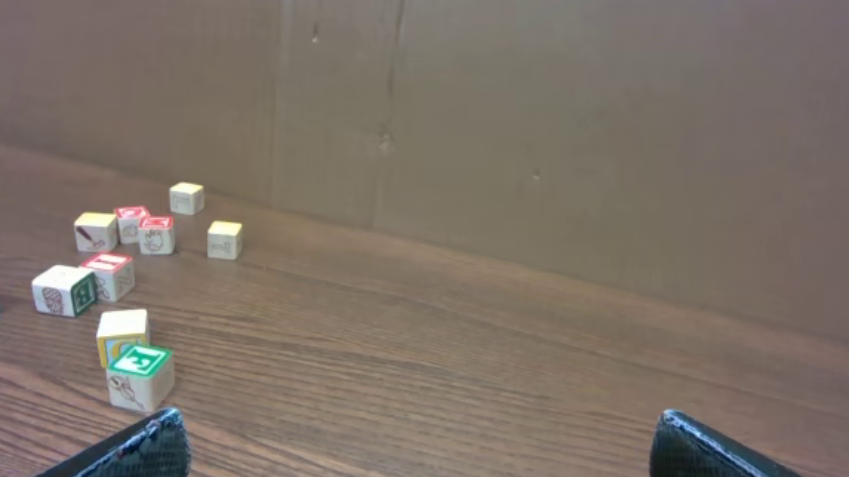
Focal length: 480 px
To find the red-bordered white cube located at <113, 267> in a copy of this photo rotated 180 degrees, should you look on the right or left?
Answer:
right
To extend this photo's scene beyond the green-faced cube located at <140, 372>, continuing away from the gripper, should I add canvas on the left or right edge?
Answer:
left
